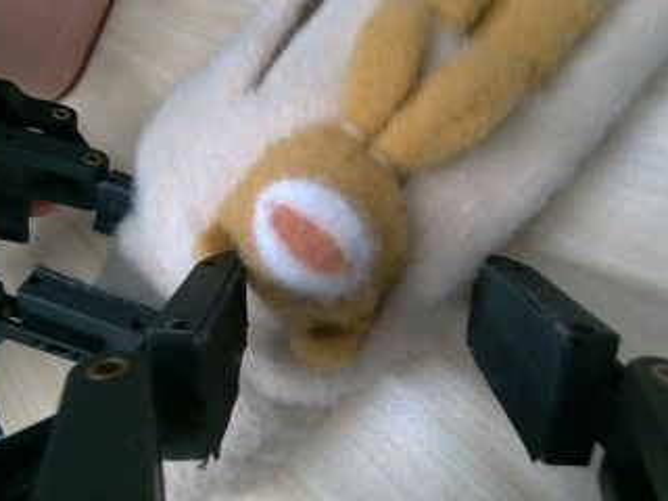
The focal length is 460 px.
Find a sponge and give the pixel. I can't spot any sponge.
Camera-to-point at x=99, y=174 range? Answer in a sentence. The z-distance from the camera to the point at x=99, y=174 is 14 centimeters.
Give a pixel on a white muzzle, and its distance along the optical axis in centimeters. x=307, y=236, 10 centimeters
